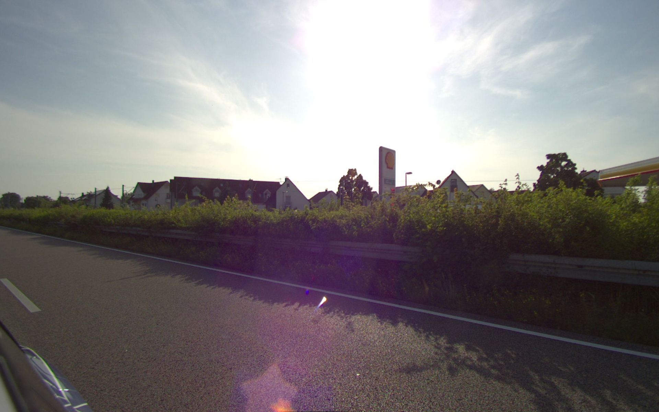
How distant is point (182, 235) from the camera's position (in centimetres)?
1209

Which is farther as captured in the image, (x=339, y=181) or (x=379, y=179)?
(x=339, y=181)

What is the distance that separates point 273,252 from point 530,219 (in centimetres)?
562

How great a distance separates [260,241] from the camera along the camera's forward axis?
8942mm

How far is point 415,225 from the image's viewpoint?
21.4 feet

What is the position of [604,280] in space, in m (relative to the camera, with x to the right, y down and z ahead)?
(3.75, 0.98, 4.58)

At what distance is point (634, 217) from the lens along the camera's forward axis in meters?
4.81

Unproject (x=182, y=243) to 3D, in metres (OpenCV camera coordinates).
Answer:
(-4.97, 1.31, 11.94)

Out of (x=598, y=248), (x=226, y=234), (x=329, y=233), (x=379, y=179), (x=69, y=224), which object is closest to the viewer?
(x=598, y=248)

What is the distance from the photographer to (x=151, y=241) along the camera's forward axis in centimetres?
1309

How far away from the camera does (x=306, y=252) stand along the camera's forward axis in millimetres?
8061

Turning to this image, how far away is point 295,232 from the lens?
26.2ft

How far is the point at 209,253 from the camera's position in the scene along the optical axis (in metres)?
10.9

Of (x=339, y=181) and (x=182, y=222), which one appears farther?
(x=339, y=181)

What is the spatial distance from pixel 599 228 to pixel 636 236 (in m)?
0.45

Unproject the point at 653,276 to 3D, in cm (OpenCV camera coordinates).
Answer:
(402, 85, 418)

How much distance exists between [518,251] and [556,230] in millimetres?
740

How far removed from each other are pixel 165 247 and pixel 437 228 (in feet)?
32.1

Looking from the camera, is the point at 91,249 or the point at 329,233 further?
the point at 91,249

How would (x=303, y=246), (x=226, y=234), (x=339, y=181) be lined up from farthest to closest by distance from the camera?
(x=339, y=181)
(x=226, y=234)
(x=303, y=246)

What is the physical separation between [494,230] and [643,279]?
184 cm

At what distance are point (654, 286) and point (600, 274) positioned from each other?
0.61 metres

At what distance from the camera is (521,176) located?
17.6 ft
